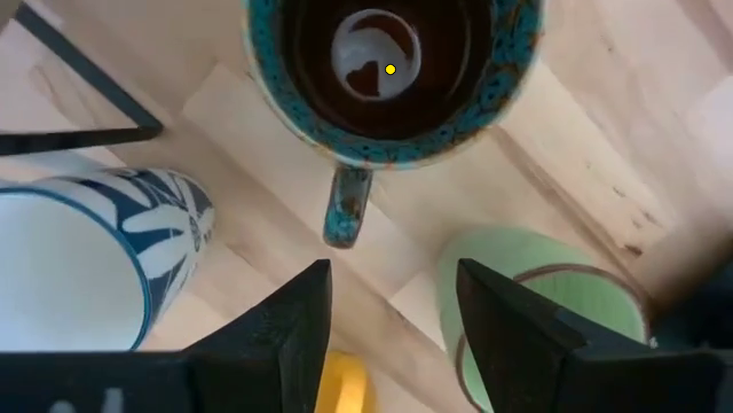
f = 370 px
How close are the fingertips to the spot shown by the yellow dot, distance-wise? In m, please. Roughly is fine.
0.15
